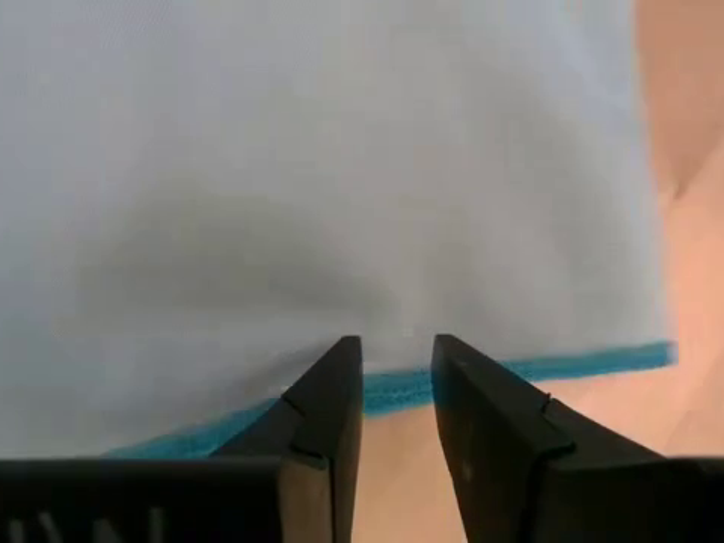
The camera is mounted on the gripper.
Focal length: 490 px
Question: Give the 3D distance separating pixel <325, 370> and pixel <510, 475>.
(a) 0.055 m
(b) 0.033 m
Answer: (b) 0.033 m

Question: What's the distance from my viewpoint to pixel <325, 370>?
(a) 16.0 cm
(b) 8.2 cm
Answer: (b) 8.2 cm

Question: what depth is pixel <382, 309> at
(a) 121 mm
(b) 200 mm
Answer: (a) 121 mm

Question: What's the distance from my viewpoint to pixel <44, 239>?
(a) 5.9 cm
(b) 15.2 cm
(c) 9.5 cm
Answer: (c) 9.5 cm

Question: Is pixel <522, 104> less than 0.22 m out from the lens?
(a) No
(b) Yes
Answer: (b) Yes

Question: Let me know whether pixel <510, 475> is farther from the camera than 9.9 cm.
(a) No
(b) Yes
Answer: (a) No

